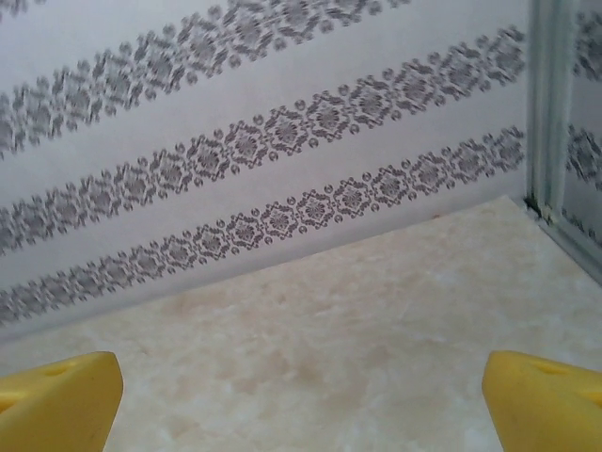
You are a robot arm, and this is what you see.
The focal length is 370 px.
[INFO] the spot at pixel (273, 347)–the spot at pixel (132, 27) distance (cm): 43
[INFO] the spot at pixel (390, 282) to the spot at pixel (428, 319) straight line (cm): 8
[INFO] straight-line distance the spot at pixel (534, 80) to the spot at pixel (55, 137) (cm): 64
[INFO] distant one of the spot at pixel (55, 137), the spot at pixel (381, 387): spot at pixel (55, 137)
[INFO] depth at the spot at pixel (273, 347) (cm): 48
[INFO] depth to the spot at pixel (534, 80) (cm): 48
